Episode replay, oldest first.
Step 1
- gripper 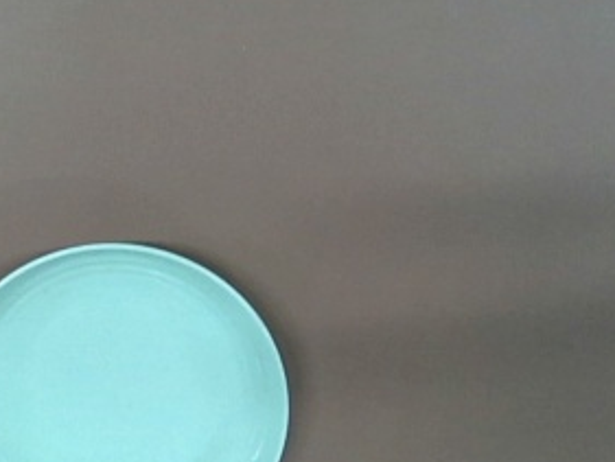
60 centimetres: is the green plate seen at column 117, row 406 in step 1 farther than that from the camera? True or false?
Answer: false
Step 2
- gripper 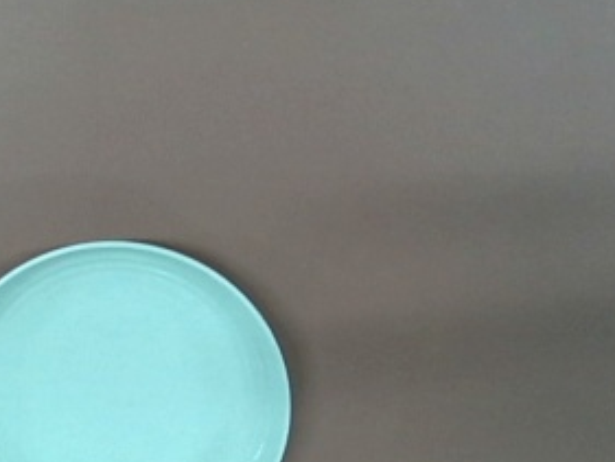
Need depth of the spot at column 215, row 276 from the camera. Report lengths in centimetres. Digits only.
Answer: 45.6
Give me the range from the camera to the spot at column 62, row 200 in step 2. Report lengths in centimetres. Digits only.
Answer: 46.1
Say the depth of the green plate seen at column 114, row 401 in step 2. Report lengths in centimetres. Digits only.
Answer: 48.4
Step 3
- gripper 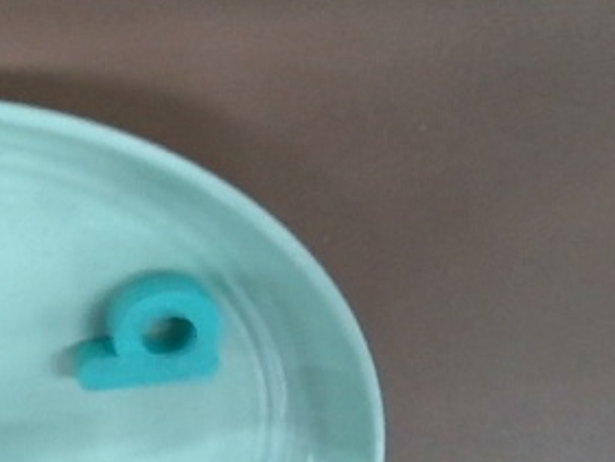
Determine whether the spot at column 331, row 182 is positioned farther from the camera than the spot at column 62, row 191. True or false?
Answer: true
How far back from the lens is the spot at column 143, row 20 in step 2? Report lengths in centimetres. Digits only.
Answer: 44.8
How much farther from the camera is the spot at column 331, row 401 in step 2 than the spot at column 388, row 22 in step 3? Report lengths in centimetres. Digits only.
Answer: 33.2
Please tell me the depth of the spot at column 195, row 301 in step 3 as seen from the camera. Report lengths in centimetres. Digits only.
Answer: 18.1
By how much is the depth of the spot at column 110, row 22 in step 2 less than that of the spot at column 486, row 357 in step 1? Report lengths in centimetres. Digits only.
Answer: 7.3
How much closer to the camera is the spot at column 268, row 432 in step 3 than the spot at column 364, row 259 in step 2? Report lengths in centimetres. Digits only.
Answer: 28.8
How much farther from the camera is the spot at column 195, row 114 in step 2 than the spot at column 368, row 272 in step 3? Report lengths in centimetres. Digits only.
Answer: 25.9
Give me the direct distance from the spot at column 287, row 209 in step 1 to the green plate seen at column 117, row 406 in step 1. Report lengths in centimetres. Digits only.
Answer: 15.3
